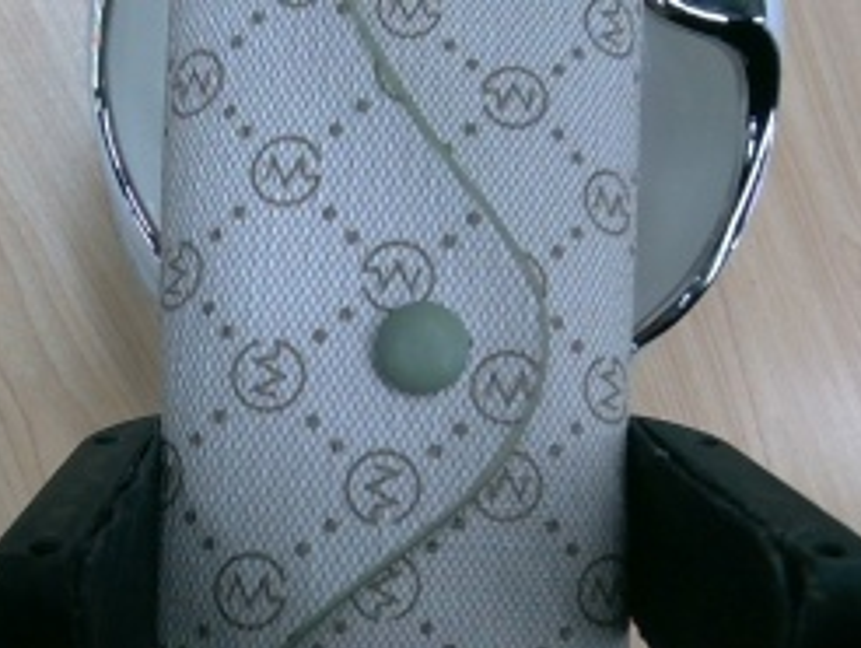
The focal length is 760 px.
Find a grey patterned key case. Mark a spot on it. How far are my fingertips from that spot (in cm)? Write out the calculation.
Where the fingertips would meet: at (387, 464), depth ≈ 11.2 cm
Grey patterned key case: at (393, 316), depth ≈ 8.1 cm
Ahead = object depth - fingertip depth = 8.1 - 11.2 = -3.1 cm
Right of the fingertips ≈ -0.2 cm
Down from the fingertips ≈ -1.7 cm
Total distance = √(ahead² + right² + down²) = √((-3.1)² + (-0.2)² + (-1.7)²) = 3.5 cm
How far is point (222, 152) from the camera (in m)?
0.082
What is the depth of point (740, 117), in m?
0.134
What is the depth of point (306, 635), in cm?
8.3
